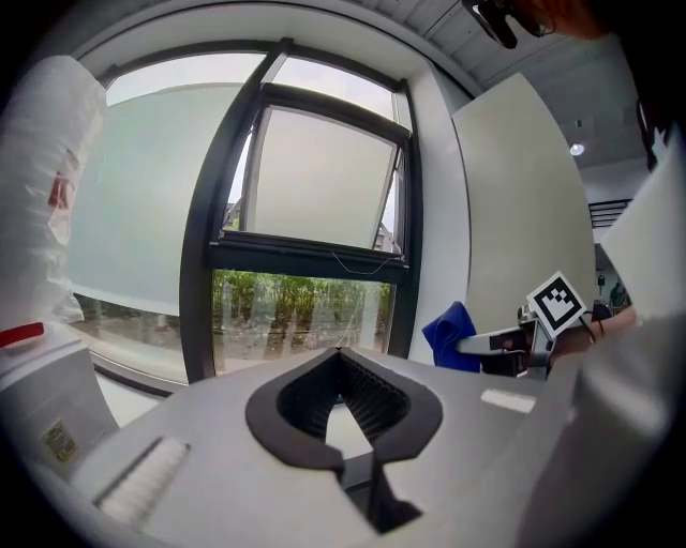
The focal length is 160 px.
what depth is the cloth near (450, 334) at The range from the camera to the cloth near (450, 334) is 8.3 in.
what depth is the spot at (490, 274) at The range from the camera to the spot at (490, 274) is 16.9 in.
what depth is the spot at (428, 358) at The range from the camera to the spot at (428, 358) is 24.5 in.
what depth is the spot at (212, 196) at The range from the camera to the spot at (212, 196) is 17.2 in.
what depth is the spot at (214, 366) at The range from the camera to the spot at (214, 366) is 20.8 in.
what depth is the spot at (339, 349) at The range from the camera to the spot at (339, 349) is 4.1 in.
